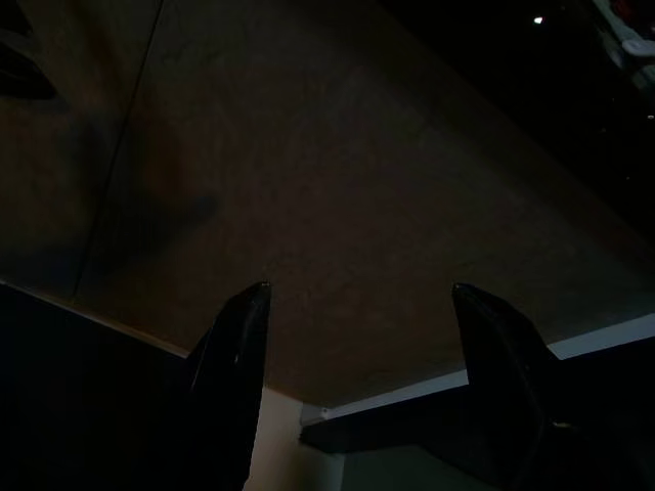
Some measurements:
By what amount is the spot at pixel x=168, y=161 deeper than the spot at pixel x=336, y=17? -> 0.122 metres
Is the spot at pixel x=307, y=215 more remote from the camera than the spot at pixel x=546, y=197? (Y/N) -> Y
farther from camera: the spot at pixel x=298, y=16 or the spot at pixel x=28, y=136? -> the spot at pixel x=28, y=136
The spot at pixel x=379, y=214 is how far from the camera? -> 0.413 metres
